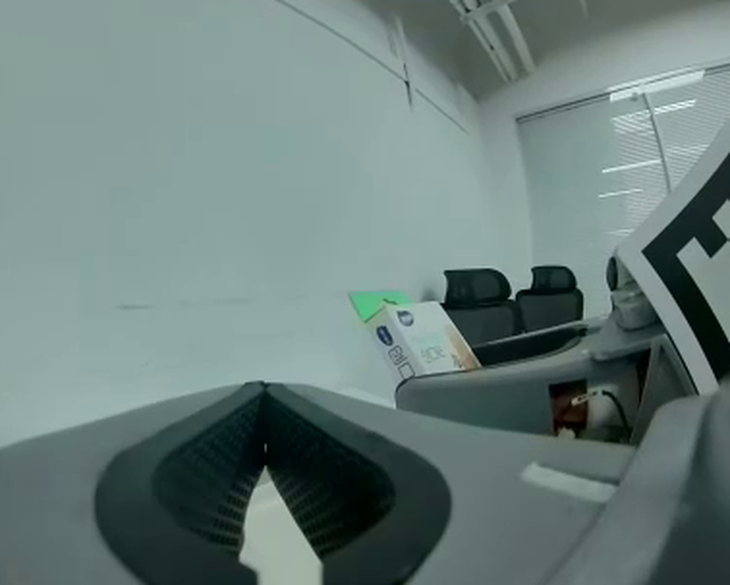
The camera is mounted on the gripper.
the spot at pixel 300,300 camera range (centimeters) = 87.6
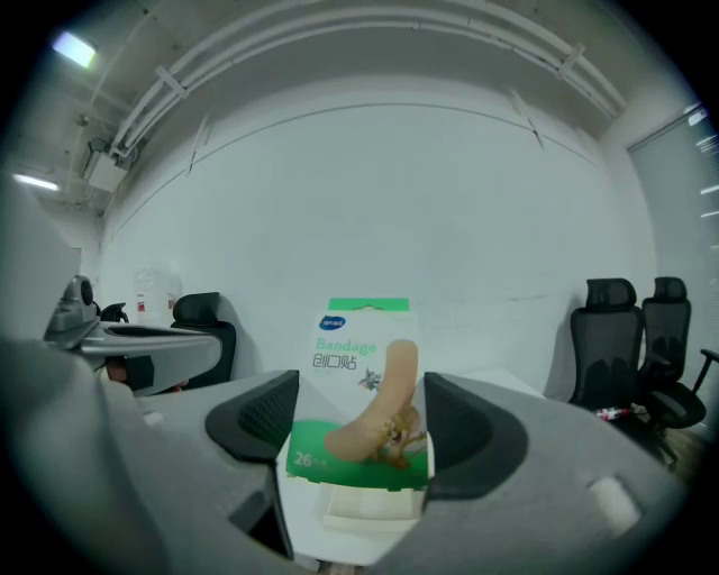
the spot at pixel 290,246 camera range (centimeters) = 72.9
